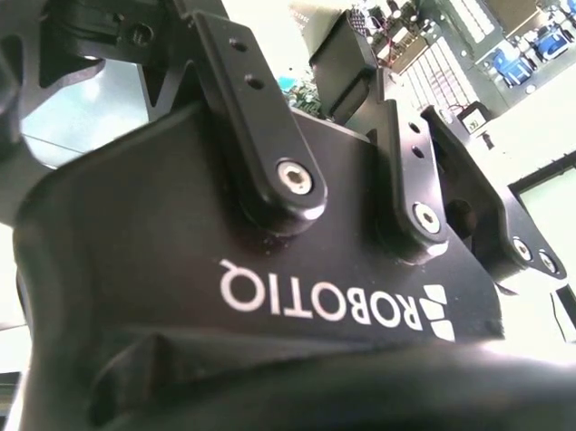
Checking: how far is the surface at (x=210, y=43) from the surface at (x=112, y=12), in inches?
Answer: About 1.9 in.
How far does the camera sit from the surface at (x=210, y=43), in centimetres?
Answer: Roughly 9.3 cm from the viewpoint.
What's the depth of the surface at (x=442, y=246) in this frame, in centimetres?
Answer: Estimated at 9.0 cm.
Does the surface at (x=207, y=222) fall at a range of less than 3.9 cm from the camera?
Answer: no
